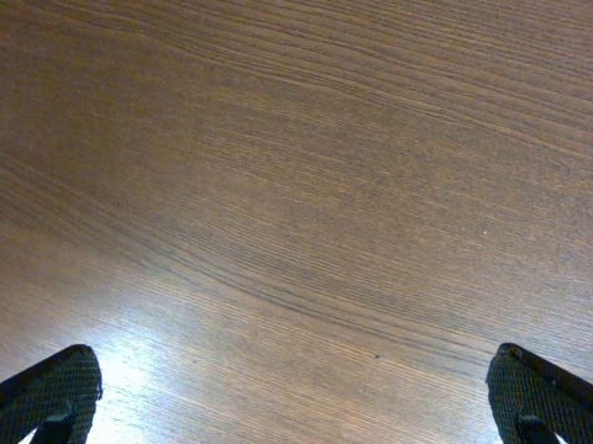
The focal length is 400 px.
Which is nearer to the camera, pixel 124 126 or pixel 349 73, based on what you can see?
pixel 349 73

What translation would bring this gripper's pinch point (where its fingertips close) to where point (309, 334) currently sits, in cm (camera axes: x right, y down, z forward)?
(1.0, 5.4, 21.7)

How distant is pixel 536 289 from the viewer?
10.86 inches

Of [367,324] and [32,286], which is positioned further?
[32,286]

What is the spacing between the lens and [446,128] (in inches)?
10.80

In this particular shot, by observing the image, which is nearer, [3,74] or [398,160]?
[398,160]

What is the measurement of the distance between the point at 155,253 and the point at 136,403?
0.14m

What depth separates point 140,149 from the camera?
0.32m

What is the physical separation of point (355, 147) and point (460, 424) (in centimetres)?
22.2

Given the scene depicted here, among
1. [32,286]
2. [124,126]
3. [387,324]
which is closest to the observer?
[387,324]

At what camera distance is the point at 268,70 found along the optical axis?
0.961 feet

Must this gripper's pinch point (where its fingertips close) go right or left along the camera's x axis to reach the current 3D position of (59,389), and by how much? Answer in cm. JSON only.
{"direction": "left", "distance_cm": 4.7}

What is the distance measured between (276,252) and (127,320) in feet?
0.48

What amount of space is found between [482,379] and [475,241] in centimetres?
10.3

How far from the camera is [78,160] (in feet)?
1.09

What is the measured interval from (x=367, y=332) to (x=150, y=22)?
288mm

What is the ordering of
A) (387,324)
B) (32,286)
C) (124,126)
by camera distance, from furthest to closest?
(32,286)
(124,126)
(387,324)

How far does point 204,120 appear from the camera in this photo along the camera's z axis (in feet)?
1.01

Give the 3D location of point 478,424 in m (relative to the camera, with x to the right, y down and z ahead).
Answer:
(0.136, 0.151, 0.295)

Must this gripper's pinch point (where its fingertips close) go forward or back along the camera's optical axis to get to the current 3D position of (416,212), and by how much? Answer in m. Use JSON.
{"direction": "forward", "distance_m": 0.190}

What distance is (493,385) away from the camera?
94mm

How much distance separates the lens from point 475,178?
27.5 centimetres

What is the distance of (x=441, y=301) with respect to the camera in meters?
0.29

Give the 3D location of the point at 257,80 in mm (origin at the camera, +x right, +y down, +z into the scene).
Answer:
(-29, -104, 295)

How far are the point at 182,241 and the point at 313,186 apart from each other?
0.12m

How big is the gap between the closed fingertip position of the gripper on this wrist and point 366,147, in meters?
0.22

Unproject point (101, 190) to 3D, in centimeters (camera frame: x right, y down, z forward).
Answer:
(-16.0, -2.6, 33.1)
